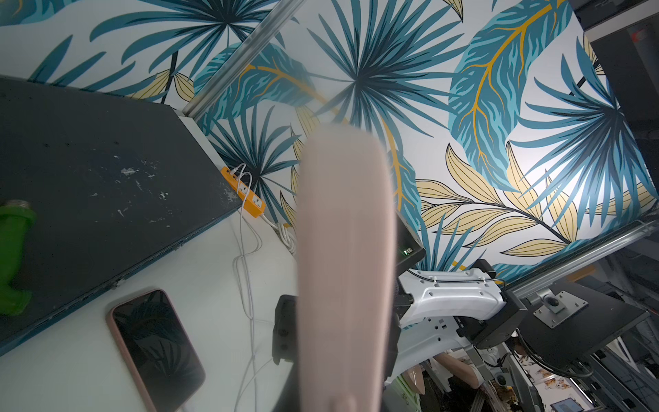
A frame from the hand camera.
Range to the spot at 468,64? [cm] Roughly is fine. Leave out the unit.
60
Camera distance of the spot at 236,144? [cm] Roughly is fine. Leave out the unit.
75
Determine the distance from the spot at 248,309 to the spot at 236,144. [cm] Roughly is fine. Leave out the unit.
49
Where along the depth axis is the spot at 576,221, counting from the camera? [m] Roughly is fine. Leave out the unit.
0.66
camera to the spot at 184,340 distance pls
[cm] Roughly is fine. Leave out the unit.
34
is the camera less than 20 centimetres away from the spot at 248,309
no
